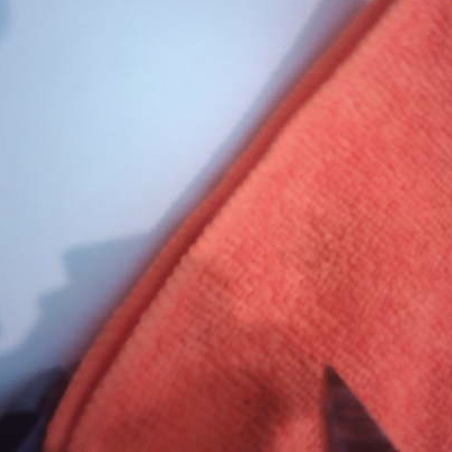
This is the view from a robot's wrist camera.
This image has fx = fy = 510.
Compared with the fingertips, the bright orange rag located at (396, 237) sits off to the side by 2 in to the right.
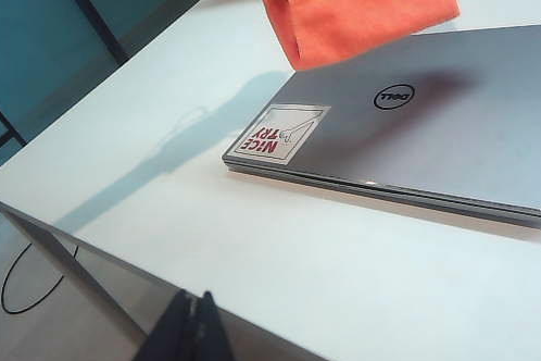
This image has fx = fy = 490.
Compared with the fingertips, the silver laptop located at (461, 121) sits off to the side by 7 in to the right.
